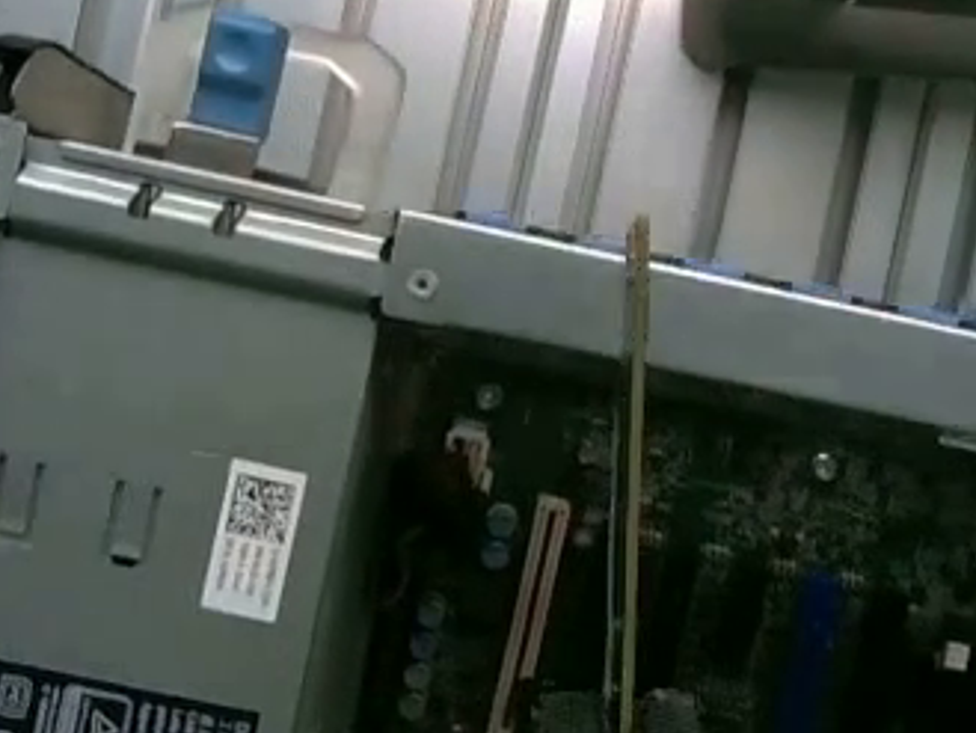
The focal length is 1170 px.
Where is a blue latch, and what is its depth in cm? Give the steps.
Location: (241, 63)
Edges: (225, 133), (254, 15)
Size in pixels = √((254 - 225)² + (133 - 15)²) = 122 px
Real size ≈ 2.1 cm
Depth = focal length × real size / size in pixels = 1170 × 2.1 / 122 = 20.1 cm
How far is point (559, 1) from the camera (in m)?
0.362
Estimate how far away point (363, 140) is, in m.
0.360
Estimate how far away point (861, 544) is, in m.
0.348
